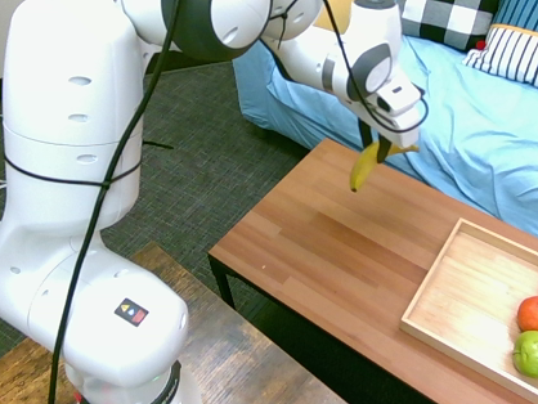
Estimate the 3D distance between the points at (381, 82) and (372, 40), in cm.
6.8
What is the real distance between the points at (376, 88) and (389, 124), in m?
0.141
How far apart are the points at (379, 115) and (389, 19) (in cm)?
19.9
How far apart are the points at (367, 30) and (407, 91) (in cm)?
15.0
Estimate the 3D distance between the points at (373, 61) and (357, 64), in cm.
2.8
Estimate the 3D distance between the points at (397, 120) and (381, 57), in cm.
14.2
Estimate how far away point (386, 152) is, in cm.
106.0
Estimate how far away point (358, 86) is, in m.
0.795
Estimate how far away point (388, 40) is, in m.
0.832
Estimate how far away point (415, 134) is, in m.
0.942
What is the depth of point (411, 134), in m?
0.935
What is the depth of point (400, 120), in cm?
90.6
